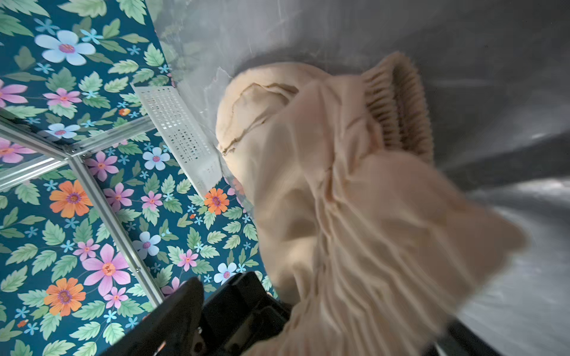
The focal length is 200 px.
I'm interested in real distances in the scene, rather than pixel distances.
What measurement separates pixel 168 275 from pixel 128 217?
24.5 cm

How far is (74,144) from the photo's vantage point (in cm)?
67.1

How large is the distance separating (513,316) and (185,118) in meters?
0.721

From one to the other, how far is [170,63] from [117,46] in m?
0.115

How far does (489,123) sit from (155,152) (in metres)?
0.959

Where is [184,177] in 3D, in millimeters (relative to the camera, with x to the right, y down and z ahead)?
(-459, 21, 804)

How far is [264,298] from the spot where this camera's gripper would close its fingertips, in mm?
99

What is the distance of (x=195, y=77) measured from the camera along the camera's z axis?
384 millimetres

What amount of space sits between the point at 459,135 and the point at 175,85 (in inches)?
30.88

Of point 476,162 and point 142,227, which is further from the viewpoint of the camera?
point 142,227

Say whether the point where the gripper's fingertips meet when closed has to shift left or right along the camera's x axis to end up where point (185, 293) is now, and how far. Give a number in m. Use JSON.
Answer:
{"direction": "left", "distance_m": 0.043}

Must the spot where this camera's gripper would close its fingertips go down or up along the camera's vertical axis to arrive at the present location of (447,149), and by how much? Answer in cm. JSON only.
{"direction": "up", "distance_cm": 6.0}

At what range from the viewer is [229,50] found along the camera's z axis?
0.688ft

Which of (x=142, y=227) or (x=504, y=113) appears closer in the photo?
(x=504, y=113)

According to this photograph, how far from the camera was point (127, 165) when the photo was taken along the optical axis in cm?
74.6

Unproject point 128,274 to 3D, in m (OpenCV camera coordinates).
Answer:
(-0.581, 0.328, 0.677)

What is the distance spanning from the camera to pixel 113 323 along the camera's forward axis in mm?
642

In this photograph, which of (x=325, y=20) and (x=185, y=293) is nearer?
(x=185, y=293)

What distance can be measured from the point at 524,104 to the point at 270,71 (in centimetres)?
13.2

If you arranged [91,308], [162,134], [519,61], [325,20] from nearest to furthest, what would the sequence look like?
[519,61], [325,20], [162,134], [91,308]

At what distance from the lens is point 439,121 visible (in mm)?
86

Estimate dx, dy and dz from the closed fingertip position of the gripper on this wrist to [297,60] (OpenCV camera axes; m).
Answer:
(0.001, -0.122, 0.042)

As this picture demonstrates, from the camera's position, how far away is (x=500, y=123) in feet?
0.230

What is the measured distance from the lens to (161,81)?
2.153 feet

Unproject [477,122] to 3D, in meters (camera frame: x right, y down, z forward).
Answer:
(0.068, -0.018, 0.075)

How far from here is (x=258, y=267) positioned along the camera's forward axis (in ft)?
2.710

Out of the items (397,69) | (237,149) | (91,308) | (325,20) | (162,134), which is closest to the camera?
(397,69)
